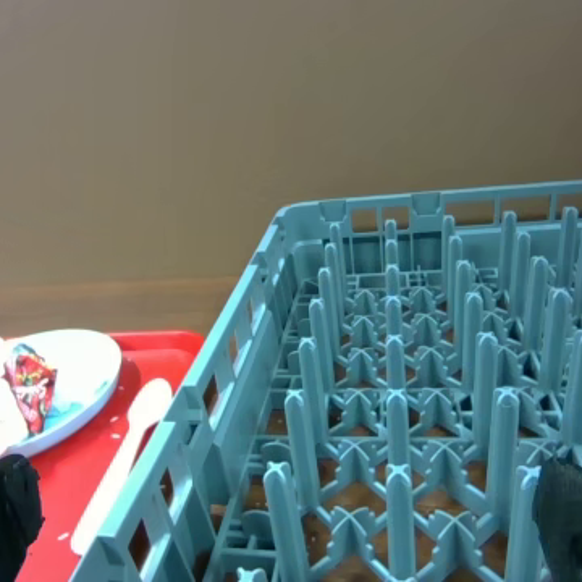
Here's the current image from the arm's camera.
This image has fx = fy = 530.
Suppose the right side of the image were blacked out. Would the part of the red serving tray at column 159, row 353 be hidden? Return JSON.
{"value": "no"}
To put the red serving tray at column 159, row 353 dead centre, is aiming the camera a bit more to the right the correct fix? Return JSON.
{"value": "no"}
